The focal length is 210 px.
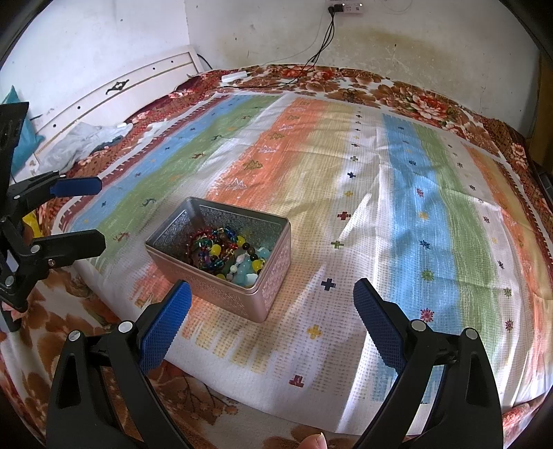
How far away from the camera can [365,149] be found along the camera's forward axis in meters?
0.431

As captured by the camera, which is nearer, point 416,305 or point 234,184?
point 416,305

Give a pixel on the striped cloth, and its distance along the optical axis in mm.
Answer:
(380, 193), 330 mm

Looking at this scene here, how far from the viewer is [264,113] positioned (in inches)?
23.36

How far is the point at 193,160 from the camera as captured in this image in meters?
0.429

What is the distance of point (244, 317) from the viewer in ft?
0.682

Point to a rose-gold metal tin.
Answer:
(273,273)

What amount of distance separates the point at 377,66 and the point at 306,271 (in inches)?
42.22

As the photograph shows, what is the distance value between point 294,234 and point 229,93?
827 millimetres

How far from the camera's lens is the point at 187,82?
0.943m

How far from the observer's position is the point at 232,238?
25.8 centimetres

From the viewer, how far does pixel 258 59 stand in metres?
0.940

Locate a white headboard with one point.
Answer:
[114, 93]

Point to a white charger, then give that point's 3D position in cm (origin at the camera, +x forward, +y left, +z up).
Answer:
(234, 77), at (92.2, 22.2, 80.3)

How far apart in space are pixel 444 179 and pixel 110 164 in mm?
893

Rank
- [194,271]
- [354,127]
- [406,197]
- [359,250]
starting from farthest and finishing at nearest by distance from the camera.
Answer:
[354,127]
[406,197]
[359,250]
[194,271]

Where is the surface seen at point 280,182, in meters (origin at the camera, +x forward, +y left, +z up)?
(0.365, -0.009, 0.076)

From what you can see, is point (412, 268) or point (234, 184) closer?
point (412, 268)

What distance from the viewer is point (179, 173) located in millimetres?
399

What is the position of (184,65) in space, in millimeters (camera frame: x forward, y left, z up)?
(943, 569, 999)

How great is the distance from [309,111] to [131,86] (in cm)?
92.5
